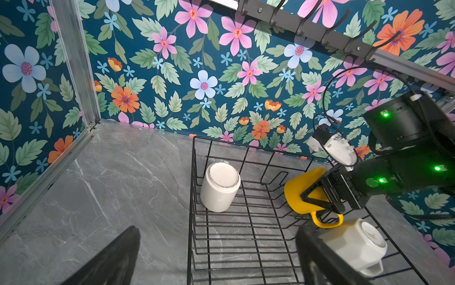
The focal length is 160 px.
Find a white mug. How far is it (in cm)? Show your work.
Pixel: (221, 178)
Edges: (203, 179), (235, 193)
Apparent size = sqrt((235 - 203)^2 + (193 - 179)^2) = 35 px
Physical size: about 7.7 cm
Distance = focal length * physical size / apparent size = 160 * 7.7 / 35 = 35.2 cm
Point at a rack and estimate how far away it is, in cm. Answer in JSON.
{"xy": [242, 249], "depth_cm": 35.5}
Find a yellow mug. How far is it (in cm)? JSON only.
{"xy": [301, 183], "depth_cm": 36.2}
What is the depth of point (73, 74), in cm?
44.2
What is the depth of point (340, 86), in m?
0.54
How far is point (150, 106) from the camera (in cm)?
54.5
